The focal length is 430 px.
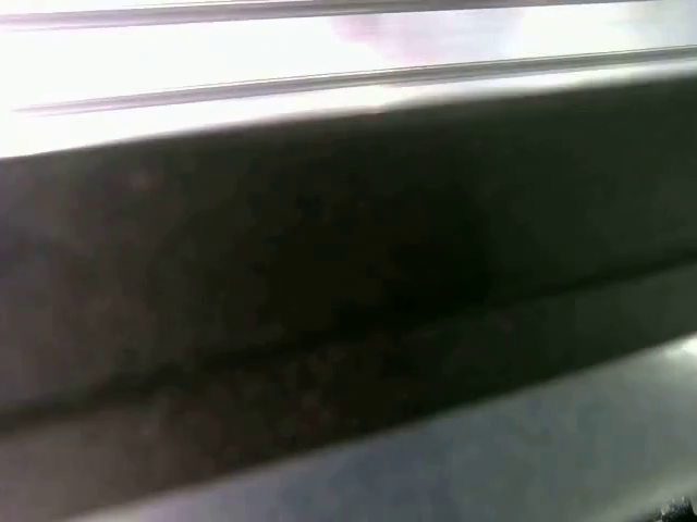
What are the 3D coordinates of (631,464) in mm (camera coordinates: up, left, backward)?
(-85, -122, -183)

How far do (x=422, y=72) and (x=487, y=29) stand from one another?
1.87 inches

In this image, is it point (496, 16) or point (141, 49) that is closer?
point (141, 49)

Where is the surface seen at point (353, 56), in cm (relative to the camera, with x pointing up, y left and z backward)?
(10.0, -0.3, -20.4)

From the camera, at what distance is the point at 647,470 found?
18.4cm

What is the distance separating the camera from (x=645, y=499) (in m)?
0.181

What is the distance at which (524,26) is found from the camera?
0.737 ft

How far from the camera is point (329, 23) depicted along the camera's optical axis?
20.5 centimetres

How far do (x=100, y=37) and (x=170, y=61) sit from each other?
29 millimetres

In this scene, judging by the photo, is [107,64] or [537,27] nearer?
[107,64]

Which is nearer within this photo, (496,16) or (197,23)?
(197,23)

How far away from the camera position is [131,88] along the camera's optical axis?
0.585 ft

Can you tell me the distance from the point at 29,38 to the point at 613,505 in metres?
0.307

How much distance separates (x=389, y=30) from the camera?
211 millimetres

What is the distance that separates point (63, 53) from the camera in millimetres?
175

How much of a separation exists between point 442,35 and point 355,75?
0.054 metres

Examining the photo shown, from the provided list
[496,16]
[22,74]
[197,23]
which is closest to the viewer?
[22,74]

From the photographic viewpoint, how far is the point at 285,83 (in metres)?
0.194

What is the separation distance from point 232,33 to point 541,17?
16.1 cm

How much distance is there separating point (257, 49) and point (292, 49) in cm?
1.6

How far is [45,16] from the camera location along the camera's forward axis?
176 millimetres

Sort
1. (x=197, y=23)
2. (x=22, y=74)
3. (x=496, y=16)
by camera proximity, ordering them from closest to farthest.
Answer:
(x=22, y=74) → (x=197, y=23) → (x=496, y=16)

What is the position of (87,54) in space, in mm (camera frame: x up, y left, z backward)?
(88, 108, -177)
